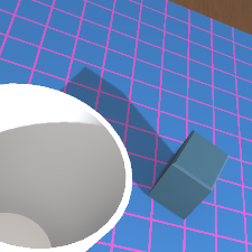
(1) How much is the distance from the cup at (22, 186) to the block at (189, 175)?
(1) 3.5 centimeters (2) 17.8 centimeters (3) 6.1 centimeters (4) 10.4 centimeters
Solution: (4)
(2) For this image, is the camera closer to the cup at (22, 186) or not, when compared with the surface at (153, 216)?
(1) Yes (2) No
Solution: (1)
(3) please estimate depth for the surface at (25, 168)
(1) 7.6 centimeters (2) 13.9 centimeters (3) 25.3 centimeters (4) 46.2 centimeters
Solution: (3)
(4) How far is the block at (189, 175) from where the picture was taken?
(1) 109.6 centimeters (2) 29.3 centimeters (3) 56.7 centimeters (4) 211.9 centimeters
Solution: (2)
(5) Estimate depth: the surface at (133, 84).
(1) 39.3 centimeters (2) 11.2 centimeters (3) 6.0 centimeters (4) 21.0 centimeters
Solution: (1)
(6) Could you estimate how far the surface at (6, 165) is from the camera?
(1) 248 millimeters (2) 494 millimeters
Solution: (1)
